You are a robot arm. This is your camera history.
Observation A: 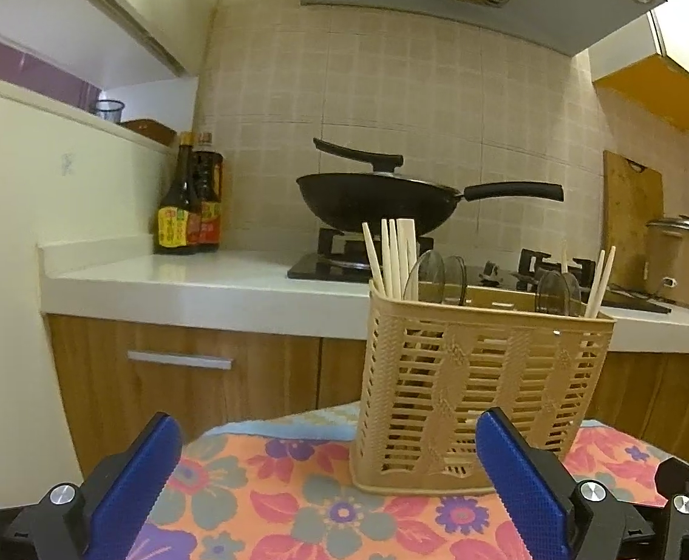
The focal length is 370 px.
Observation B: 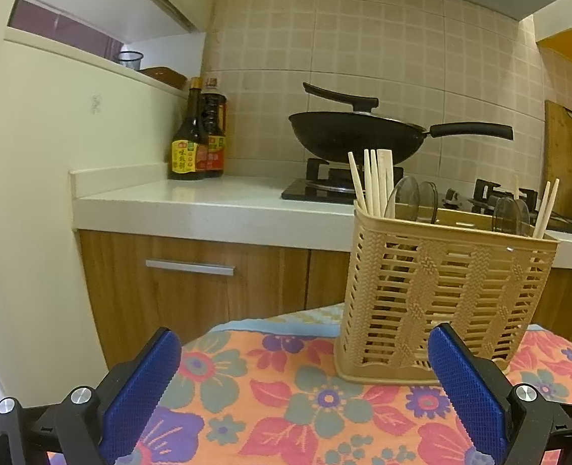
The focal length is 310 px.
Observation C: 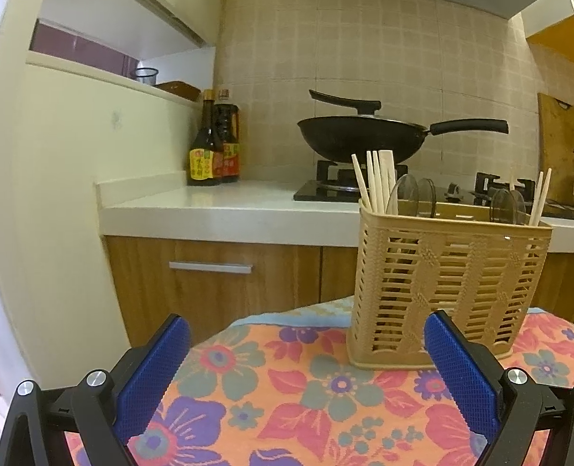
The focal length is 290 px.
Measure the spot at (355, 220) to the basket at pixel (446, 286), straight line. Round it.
20 centimeters
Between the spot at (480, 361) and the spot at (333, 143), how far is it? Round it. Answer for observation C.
59 centimeters
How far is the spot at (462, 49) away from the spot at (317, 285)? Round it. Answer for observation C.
102 centimeters
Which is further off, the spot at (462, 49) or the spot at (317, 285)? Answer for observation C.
the spot at (462, 49)
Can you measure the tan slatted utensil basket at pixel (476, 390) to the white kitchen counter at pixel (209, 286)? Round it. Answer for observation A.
30 centimeters
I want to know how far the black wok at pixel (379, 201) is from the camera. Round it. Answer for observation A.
60 centimeters
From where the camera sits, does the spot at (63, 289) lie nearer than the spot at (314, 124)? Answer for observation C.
yep
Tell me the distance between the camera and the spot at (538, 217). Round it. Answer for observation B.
23 centimeters
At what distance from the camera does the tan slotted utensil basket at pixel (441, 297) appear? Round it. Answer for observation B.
21 centimeters
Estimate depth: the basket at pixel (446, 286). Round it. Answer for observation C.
21 centimeters
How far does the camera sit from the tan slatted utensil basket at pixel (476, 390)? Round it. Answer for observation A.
22 centimeters
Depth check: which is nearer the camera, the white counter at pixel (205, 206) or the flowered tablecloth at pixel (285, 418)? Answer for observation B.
the flowered tablecloth
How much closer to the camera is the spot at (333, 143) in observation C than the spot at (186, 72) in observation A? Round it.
25 centimeters
